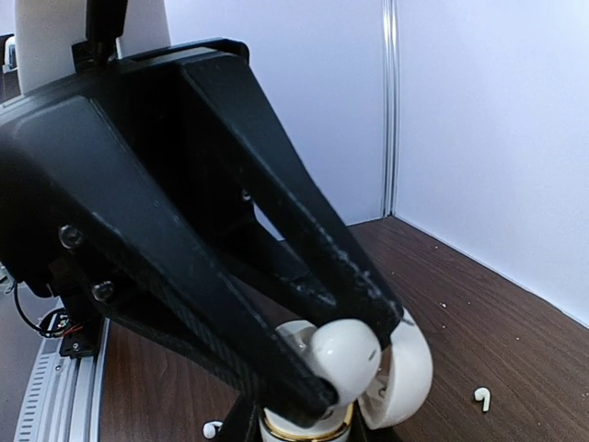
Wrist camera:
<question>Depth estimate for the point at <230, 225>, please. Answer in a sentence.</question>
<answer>From the viewpoint of this photo, the point at <230, 225> is 99 millimetres away.</answer>
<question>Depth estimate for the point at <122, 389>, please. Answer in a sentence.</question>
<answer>From the viewpoint of this photo, the point at <122, 389> is 317 millimetres away.</answer>
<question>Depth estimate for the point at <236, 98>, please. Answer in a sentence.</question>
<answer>From the viewpoint of this photo, the point at <236, 98> is 68 millimetres away.</answer>
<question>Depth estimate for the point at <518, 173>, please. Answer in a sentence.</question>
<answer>From the viewpoint of this photo, the point at <518, 173> is 482 millimetres away.</answer>
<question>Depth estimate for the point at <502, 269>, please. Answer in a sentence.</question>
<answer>From the viewpoint of this photo, the point at <502, 269> is 541 millimetres away.</answer>
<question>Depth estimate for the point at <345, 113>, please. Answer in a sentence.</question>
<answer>From the viewpoint of this photo, the point at <345, 113> is 747 millimetres away.</answer>
